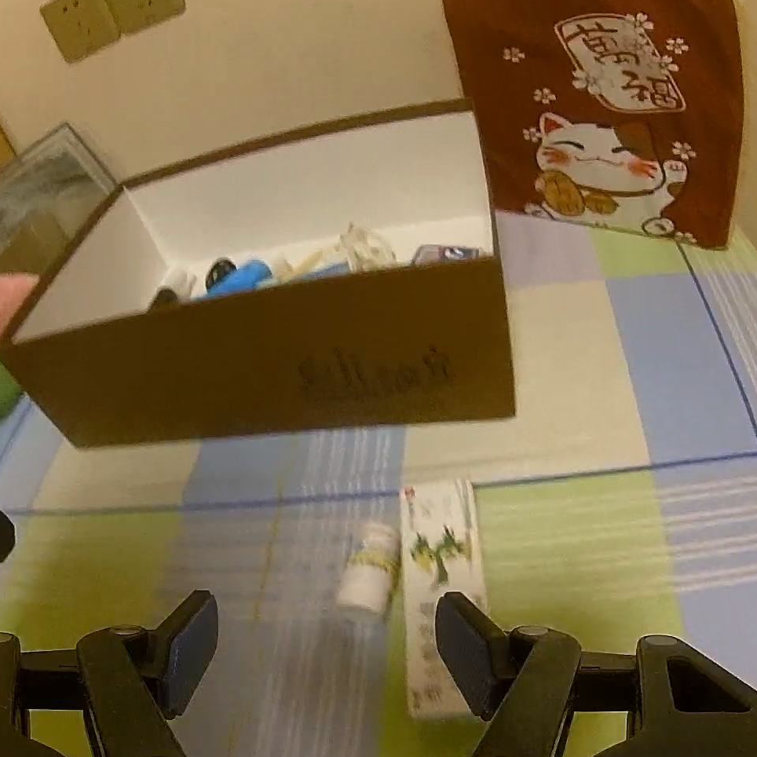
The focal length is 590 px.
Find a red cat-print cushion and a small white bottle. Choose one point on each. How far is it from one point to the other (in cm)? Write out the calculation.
Red cat-print cushion: at (604, 101), depth ≈ 34.3 cm
Small white bottle: at (370, 568), depth ≈ 28.9 cm
Offset in the image plane ≈ 37.4 cm
Depth offset = 34.3 - 28.9 = 5.4 cm
Distance = √(offset in the image plane² + depth offset²) = √(37.4² + 5.4²) = 37.8 cm
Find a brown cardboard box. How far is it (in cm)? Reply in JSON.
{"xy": [266, 384], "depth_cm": 35.3}
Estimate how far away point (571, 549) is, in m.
0.284
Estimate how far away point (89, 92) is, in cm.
57.2
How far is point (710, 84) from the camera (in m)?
0.274
